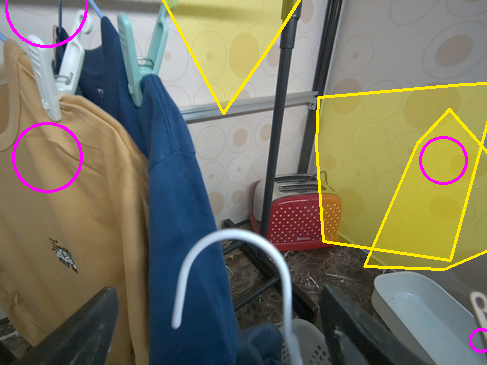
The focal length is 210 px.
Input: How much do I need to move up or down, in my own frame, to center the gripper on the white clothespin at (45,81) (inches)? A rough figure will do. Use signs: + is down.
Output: -3
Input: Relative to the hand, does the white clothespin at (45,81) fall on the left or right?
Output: left
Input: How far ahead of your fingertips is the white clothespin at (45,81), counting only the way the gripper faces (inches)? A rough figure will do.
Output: 4
